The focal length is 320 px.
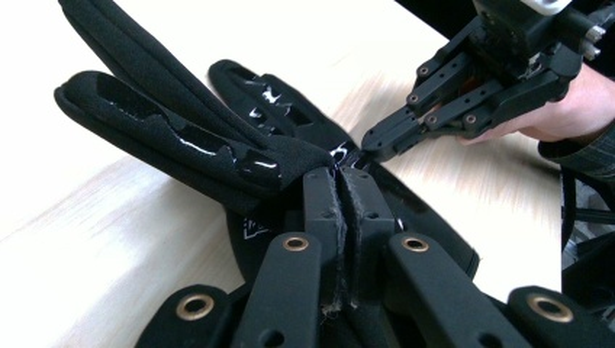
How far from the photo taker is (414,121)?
0.208 m

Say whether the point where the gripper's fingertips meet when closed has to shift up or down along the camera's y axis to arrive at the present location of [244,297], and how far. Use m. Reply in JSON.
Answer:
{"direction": "down", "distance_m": 0.017}

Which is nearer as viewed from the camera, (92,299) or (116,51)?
(116,51)

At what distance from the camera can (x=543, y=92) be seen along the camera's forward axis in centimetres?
18.4

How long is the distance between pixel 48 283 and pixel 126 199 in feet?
0.154

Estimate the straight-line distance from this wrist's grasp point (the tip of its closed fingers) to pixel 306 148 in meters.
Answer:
0.023

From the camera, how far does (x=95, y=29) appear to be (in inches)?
3.86

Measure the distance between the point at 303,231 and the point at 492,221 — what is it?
0.743 feet

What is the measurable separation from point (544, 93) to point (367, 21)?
8.77 inches

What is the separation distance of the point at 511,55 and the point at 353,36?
170 millimetres

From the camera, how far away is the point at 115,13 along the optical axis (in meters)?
0.101

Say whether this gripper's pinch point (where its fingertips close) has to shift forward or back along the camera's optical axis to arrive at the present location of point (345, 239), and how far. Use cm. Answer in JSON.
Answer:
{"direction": "back", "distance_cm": 2.8}

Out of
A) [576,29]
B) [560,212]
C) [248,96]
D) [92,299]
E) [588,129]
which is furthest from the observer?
[560,212]

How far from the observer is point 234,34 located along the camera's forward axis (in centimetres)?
26.0

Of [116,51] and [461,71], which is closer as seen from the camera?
[116,51]

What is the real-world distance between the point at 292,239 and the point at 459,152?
25.7 centimetres

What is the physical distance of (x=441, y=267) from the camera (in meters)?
0.064

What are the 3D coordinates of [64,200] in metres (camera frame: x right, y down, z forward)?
(-0.117, 0.013, 0.150)

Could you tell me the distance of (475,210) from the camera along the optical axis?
253mm

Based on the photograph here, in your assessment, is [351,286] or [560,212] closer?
[351,286]

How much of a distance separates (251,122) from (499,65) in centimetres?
16.0

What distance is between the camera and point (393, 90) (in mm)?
302

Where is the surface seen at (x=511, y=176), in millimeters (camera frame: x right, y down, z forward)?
(193, 2, 297)

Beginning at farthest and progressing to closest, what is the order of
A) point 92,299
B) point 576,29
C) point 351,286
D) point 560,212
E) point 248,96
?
point 560,212 > point 248,96 > point 576,29 > point 92,299 > point 351,286

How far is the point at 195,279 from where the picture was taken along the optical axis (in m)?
0.153

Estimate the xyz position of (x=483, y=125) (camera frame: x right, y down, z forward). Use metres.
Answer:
(0.110, -0.030, 0.195)

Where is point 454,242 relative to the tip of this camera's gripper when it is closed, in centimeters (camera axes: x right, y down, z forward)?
(6.5, 2.7, 4.5)
